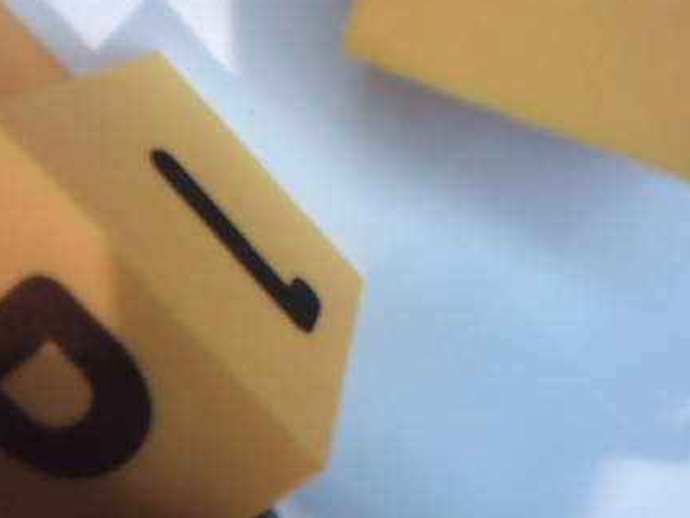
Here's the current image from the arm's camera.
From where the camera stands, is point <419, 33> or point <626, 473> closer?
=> point <419, 33>
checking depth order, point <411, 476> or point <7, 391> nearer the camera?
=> point <7, 391>
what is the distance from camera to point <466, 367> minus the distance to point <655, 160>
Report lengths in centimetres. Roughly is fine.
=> 7
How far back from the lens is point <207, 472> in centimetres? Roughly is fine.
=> 8
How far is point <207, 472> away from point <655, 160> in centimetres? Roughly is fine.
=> 5
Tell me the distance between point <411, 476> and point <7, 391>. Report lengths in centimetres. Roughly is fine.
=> 9
